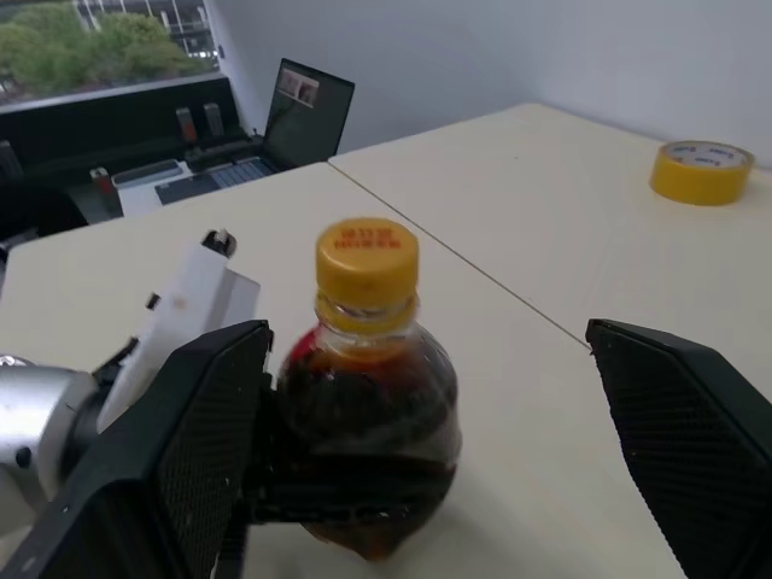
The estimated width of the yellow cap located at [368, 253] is 27 millimetres.
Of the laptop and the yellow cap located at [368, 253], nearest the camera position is the yellow cap.
